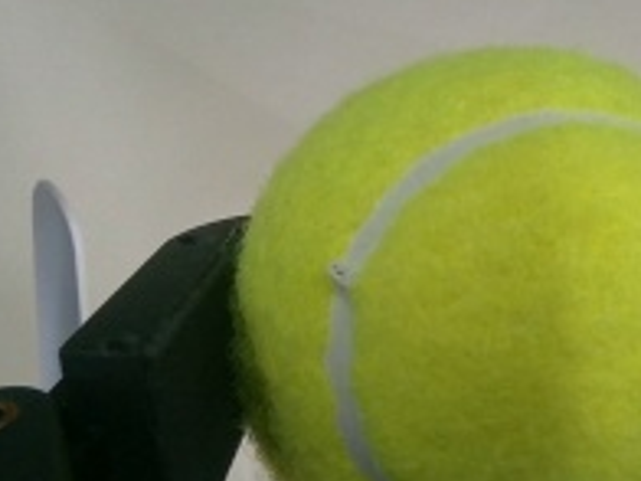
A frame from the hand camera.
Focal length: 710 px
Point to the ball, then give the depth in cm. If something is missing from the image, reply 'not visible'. (515, 322), 6.7 centimeters
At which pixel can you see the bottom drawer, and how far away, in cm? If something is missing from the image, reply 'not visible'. not visible
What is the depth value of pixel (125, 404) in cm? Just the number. 7.4
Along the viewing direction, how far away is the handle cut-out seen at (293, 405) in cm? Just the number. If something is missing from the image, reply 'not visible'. not visible
